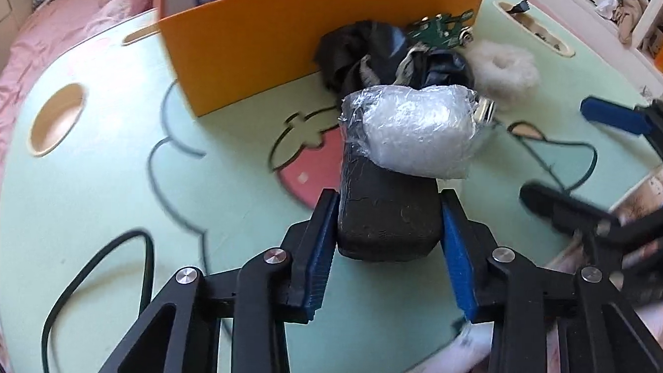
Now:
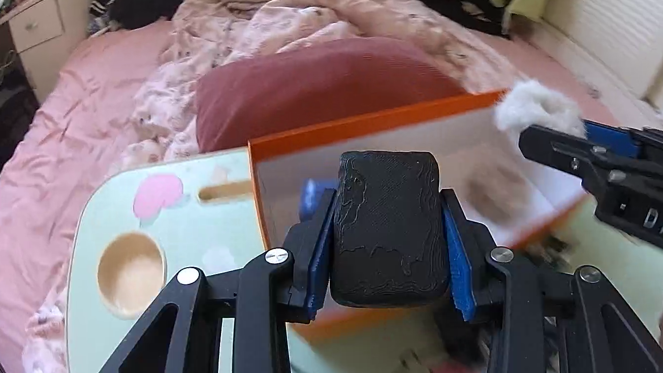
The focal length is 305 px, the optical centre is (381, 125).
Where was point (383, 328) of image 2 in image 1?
[268, 98]
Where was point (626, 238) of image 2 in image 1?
[551, 56]
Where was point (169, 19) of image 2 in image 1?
out of view
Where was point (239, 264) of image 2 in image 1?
[146, 73]
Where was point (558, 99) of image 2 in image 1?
moved
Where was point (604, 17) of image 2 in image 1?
out of view
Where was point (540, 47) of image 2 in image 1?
out of view
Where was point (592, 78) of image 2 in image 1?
out of view
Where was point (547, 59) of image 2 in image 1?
out of view
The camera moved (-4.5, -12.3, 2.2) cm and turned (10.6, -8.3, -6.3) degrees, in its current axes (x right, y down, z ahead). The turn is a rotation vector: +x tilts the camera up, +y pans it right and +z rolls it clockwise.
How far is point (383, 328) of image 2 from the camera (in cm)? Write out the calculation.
Match in image 1: (268, 98)
Lens distortion: too large to triangulate
Depth ~ 17.0 cm
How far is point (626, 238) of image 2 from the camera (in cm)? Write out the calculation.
Match in image 1: (551, 56)
Lens distortion: too large to triangulate
Depth ~ 23.1 cm
